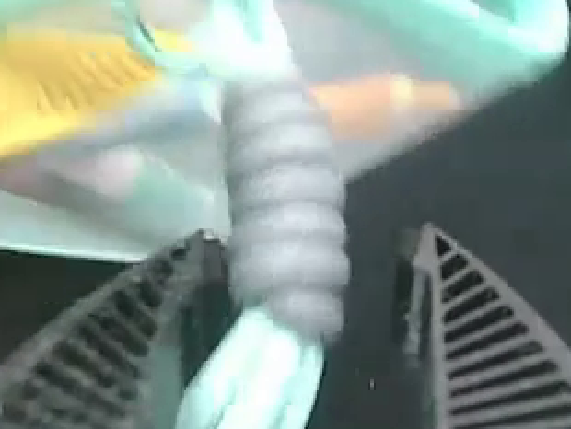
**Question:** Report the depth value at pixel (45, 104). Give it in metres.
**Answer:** Roughly 0.147 m.

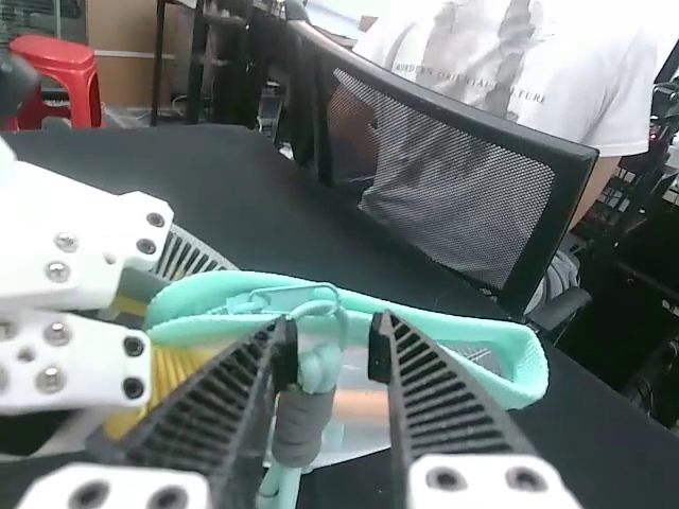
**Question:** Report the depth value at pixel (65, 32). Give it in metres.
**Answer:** Roughly 2.013 m.

